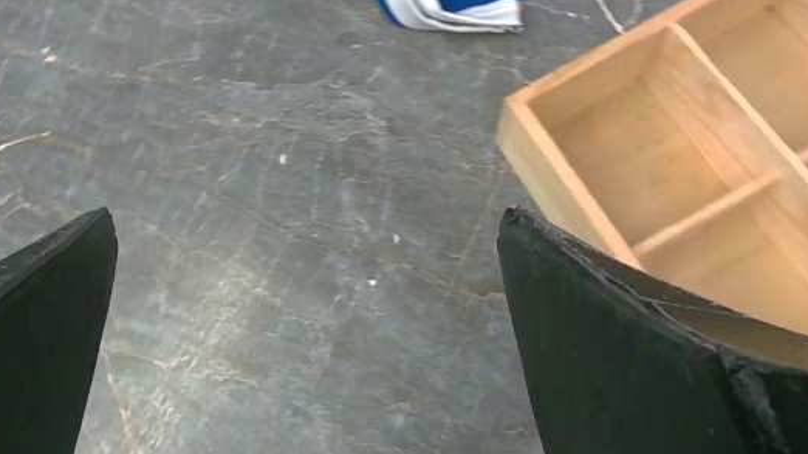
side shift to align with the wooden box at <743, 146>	right 18.2 cm
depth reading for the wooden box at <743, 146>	27.9 cm
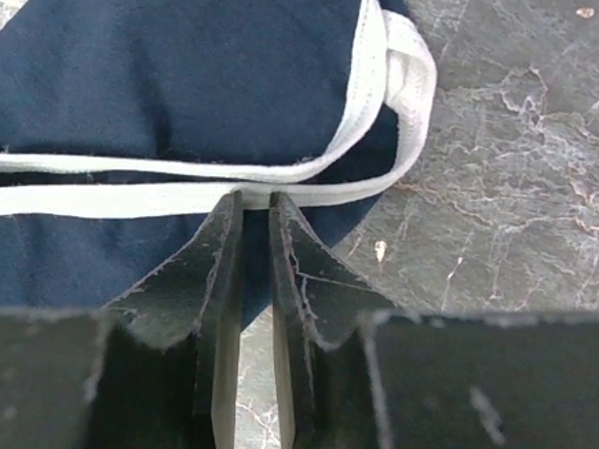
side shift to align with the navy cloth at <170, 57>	left 2.1 cm
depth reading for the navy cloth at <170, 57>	14.5 cm
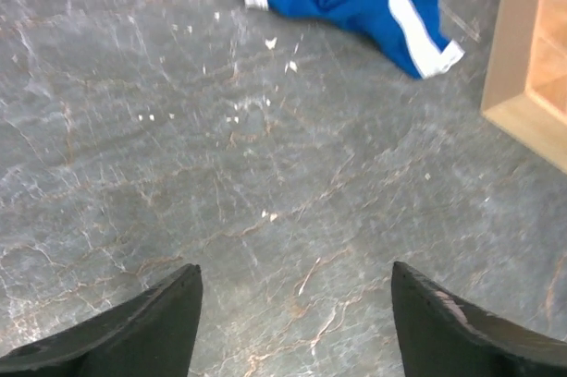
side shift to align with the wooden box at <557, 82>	right 28.9 cm
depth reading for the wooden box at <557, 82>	43.9 cm
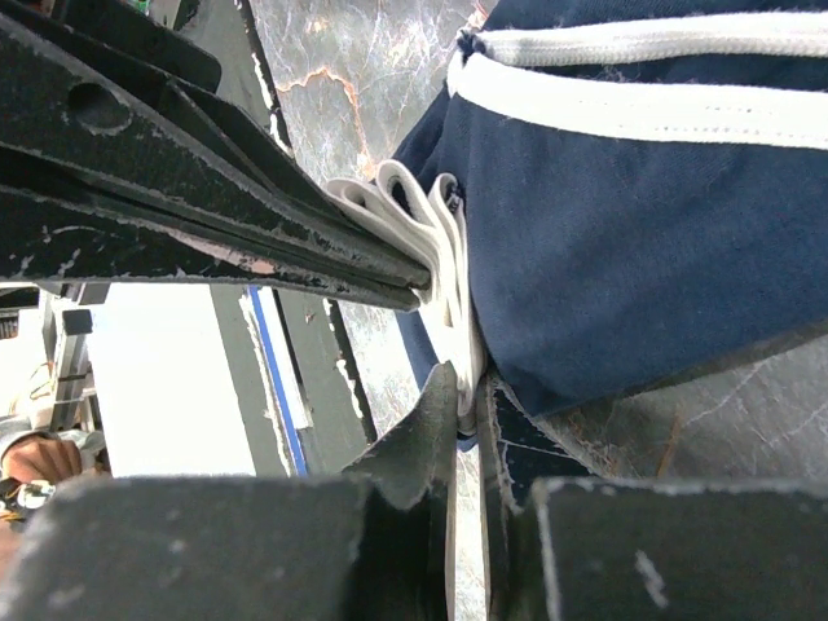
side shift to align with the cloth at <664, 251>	right 3.4 cm
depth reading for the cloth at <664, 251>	9.8 cm
